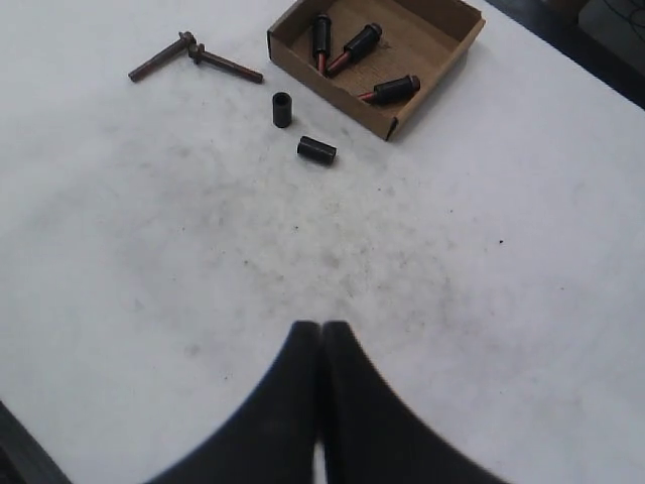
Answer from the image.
- From where this photo was taken, how far away is the sleeves @ [315, 150]?
1: 17.8 inches 2: 36.9 inches 3: 8.5 inches
- 1
- From where this photo was taken, how far away is the spot at pixel [57, 333]?
1: 7.3 inches 2: 15.5 inches
- 2
- From where this photo was taken, how far away is the spot at pixel [211, 286]?
1: 31.4 inches 2: 60.1 inches 3: 16.3 inches
- 3
- From where this photo was taken, how far away is the spot at pixel [310, 54]?
1: 19.8 inches 2: 10.3 inches
- 1
- From where this photo was taken, how far away is the spot at pixel [17, 424]?
1: 24.3 inches 2: 14.6 inches 3: 8.8 inches 4: 5.3 inches
- 2
